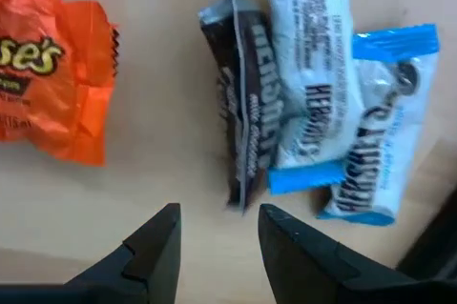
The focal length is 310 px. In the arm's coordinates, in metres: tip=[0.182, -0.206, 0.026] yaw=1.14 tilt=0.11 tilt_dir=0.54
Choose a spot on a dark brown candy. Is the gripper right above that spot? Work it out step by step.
Dark brown candy: at (243, 104)
Spot straight below the gripper: (215, 180)
Offset right in the picture ≈ 0.006 m
Offset up in the picture ≈ 0.039 m
Picture right, in the arm's axes = (cos(yaw), sin(yaw)) = (cos(1.14), sin(1.14)) = (0.418, 0.909)
Picture up, in the arm's axes = (-sin(yaw), cos(yaw)) = (-0.909, 0.418)
Move = offset right · picture right + offset up · picture up = 0.006 · (0.418, 0.909) + 0.039 · (-0.909, 0.418) = (-0.033, 0.022) m
New position = tip + move = (0.182, -0.206) + (-0.033, 0.022) = (0.149, -0.184) m
Distance to move = √((-0.033)² + 0.022²) = 0.040 m
Lined up (within 0.02 m)? 0.040 ≥ 0.02, so no
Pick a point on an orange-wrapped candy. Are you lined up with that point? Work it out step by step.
Orange-wrapped candy: at (0, 70)
Spot straight below the gripper: (215, 180)
Offset right in the picture ≈ -0.069 m
Offset up in the picture ≈ 0.051 m
Picture right, in the arm's axes = (cos(yaw), sin(yaw)) = (cos(1.14), sin(1.14)) = (0.418, 0.909)
Picture up, in the arm's axes = (-sin(yaw), cos(yaw)) = (-0.909, 0.418)
Move = offset right · picture right + offset up · picture up = -0.069 · (0.418, 0.909) + 0.051 · (-0.909, 0.418) = (-0.075, -0.041) m
New position = tip + move = (0.182, -0.206) + (-0.075, -0.041) = (0.107, -0.247) m
Distance to move = √((-0.075)² + (-0.041)²) = 0.085 m
Lined up (within 0.02 m)? 0.085 ≥ 0.02, so no
